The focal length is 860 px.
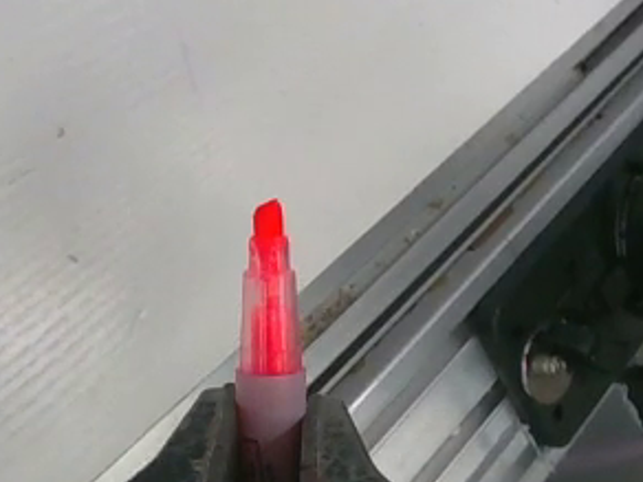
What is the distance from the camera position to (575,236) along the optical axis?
0.34m

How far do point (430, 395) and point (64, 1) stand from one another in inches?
6.77

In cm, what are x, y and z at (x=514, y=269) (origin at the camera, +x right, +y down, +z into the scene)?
(7.2, 1.1, 32.2)

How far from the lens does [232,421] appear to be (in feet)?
0.41

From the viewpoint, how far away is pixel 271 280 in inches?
5.35

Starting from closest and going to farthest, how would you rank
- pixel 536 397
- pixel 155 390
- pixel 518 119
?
1. pixel 155 390
2. pixel 536 397
3. pixel 518 119

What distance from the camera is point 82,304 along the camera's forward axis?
0.22m

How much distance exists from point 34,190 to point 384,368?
130mm

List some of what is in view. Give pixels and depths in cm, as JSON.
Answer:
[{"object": "bare pink pen", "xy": [269, 337], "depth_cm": 13.3}]

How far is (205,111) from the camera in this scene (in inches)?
9.72

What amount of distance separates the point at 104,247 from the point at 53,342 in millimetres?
28

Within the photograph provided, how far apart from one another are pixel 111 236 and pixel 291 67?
0.08 m

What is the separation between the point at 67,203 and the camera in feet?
0.72

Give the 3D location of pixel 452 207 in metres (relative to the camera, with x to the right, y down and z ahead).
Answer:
(0.048, -0.012, 0.320)

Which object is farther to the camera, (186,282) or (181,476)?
(186,282)

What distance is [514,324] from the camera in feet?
1.03

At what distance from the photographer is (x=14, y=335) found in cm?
21.0

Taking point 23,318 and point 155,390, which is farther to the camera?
point 155,390
